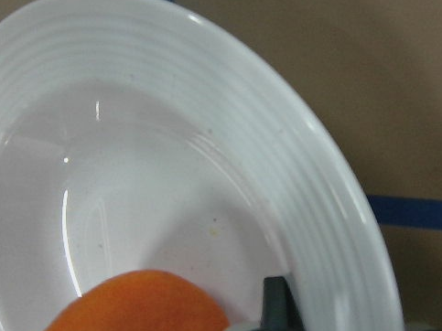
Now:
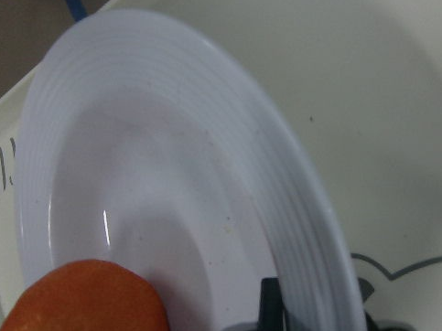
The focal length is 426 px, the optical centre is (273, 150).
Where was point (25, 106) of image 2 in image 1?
out of view
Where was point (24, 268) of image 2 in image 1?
out of view
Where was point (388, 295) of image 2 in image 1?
out of view
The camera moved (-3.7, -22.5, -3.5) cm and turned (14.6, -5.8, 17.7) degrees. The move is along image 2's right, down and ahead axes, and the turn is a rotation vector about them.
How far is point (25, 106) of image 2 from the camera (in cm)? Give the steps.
In image 1: out of view, so can't triangulate
Depth by eye: about 20.9 cm
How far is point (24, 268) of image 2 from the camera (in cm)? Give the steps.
In image 1: out of view, so can't triangulate
Depth by eye: about 22.8 cm
